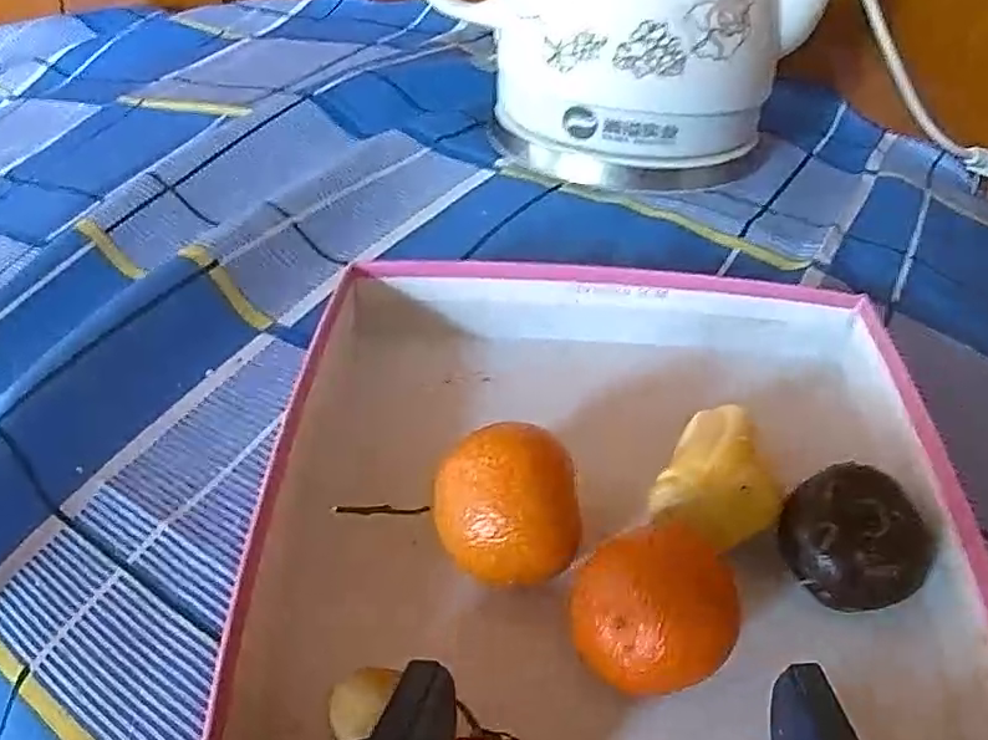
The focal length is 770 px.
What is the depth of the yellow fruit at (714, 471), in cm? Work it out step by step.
Physical span ≈ 3.3 cm
Edges: (673, 451), (781, 505)
Span in pixels = √((781 − 673)² + (505 − 451)²) = 121 px
Depth = focal length × physical span / span in pixels = 770 × 3.3 / 121 = 21.0 cm
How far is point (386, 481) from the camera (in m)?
0.22
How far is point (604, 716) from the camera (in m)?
0.18
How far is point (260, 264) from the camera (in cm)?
28.1
